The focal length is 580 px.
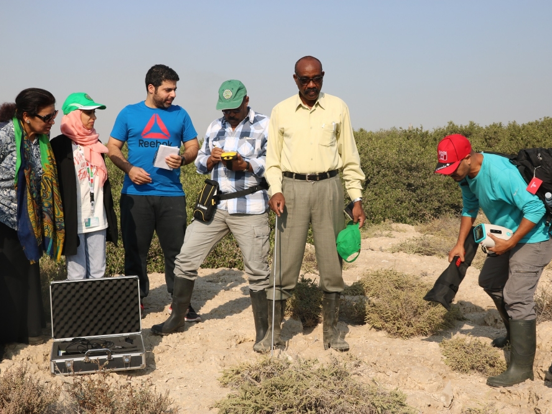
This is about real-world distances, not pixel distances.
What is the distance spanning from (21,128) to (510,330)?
13.1 feet

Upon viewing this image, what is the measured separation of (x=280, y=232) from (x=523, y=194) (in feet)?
6.01

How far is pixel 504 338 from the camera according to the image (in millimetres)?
4852

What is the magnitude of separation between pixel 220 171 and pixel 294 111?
2.68 ft

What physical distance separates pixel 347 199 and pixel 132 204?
5935 millimetres

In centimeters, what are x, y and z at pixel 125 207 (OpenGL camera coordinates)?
(-137, -1, -524)

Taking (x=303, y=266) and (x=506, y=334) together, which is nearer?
(x=506, y=334)

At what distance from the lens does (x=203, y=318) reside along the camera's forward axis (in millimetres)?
5709

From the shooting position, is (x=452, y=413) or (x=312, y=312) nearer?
(x=452, y=413)

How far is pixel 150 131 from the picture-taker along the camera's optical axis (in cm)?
519

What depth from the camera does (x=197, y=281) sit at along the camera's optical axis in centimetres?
691

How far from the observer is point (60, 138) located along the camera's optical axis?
454 centimetres

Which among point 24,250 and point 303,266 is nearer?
point 24,250

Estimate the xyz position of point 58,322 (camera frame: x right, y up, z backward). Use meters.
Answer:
(-1.65, -0.88, -4.37)

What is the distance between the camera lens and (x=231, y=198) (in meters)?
4.76

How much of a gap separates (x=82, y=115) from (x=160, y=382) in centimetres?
215

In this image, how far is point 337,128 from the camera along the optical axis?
4528 mm

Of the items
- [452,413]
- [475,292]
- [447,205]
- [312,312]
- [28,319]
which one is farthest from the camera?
[447,205]

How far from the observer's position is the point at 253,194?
478 centimetres

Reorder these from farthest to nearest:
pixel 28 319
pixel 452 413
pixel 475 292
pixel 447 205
pixel 447 205, pixel 475 292, pixel 28 319, pixel 452 413

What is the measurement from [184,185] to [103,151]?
567cm

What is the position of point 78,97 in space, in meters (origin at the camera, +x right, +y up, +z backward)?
(-1.57, 0.87, -4.57)

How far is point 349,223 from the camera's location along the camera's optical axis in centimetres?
472
